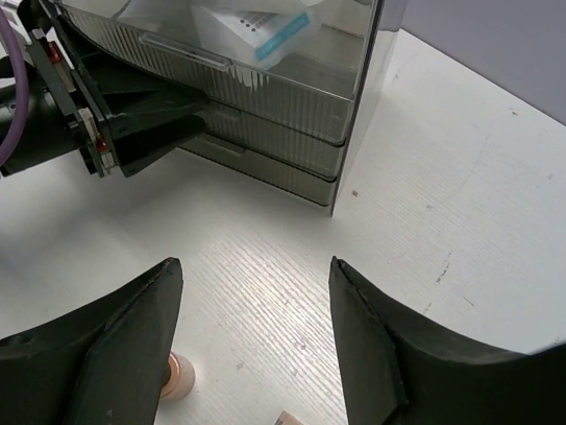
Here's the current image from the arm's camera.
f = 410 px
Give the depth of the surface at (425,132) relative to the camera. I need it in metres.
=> 0.444 metres
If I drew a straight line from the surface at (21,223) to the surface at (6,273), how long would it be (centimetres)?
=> 5.1 centimetres
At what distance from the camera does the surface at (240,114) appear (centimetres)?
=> 32.6 centimetres
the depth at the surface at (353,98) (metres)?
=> 0.260 metres
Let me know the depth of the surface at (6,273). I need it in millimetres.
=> 378 millimetres
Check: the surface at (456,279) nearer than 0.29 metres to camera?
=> no
